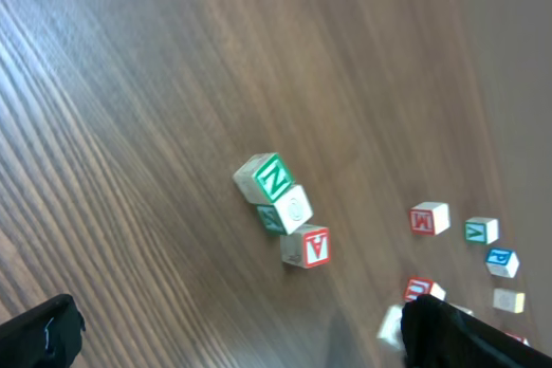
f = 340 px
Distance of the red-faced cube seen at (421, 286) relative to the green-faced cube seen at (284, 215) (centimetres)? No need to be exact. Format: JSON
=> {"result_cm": 24}
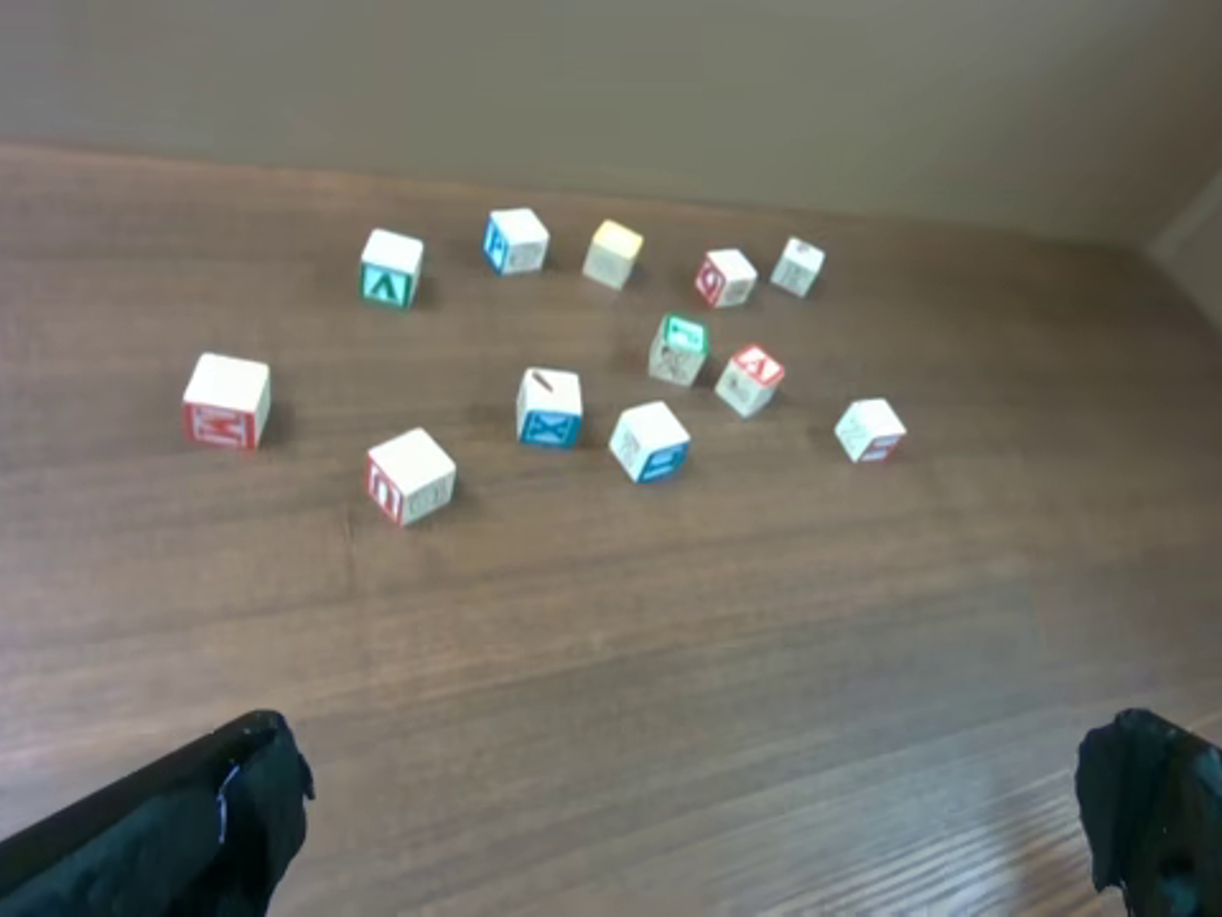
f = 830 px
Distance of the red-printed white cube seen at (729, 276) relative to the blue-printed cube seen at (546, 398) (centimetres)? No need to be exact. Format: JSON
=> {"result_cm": 20}
